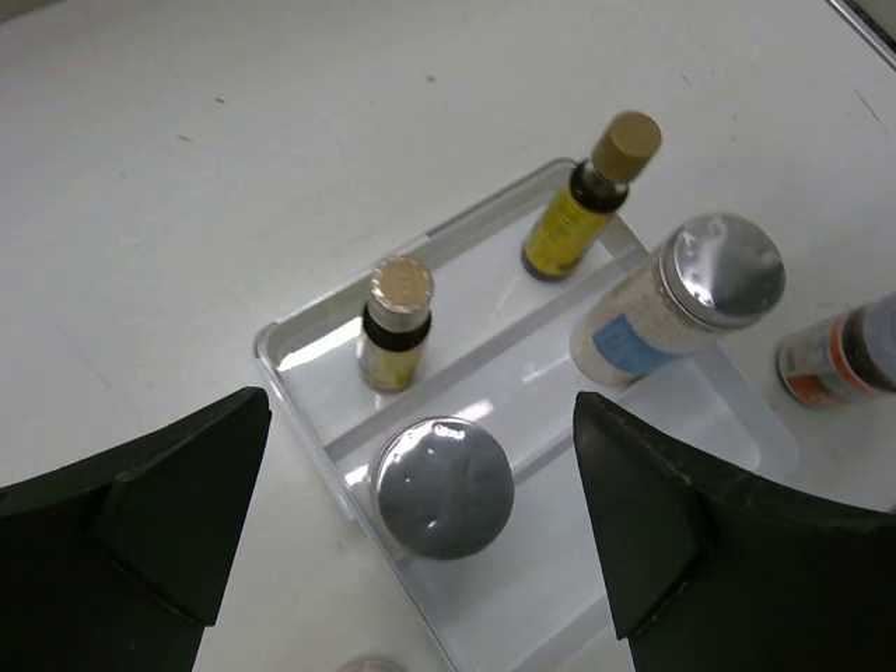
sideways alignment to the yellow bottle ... right by 8.9 cm
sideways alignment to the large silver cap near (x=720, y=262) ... right by 14.0 cm
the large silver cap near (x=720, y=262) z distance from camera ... 26.2 cm
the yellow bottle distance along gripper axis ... 18.3 cm
